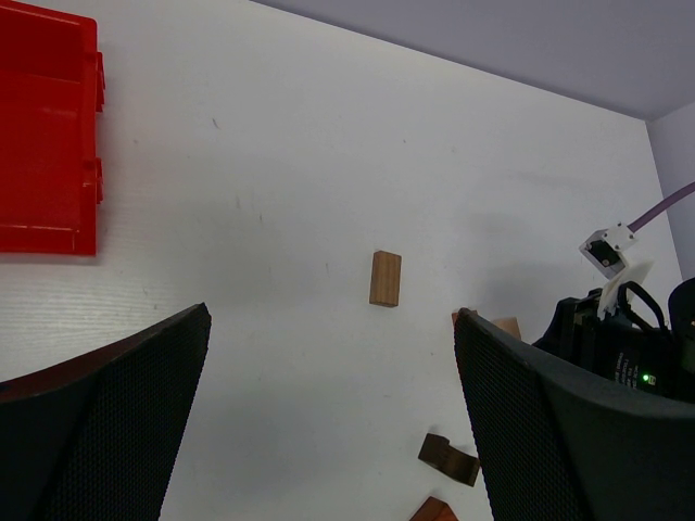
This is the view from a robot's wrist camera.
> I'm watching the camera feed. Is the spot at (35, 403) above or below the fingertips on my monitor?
The spot at (35, 403) appears below the fingertips in the frame.
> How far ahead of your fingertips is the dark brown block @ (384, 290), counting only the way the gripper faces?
I'd say 7.8 inches.
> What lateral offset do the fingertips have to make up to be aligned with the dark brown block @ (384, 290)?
Probably 1.8 inches right.
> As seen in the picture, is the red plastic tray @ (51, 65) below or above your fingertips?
The red plastic tray @ (51, 65) appears above the fingertips in the picture.
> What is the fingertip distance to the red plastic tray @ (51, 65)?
roughly 15.0 inches
